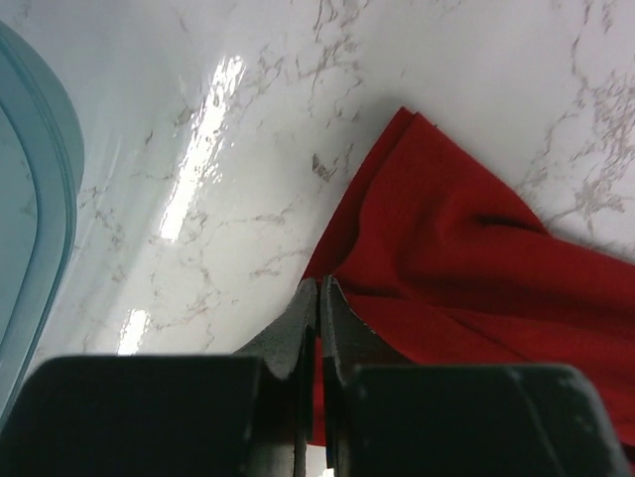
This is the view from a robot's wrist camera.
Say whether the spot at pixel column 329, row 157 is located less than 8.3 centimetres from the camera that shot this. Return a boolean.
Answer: False
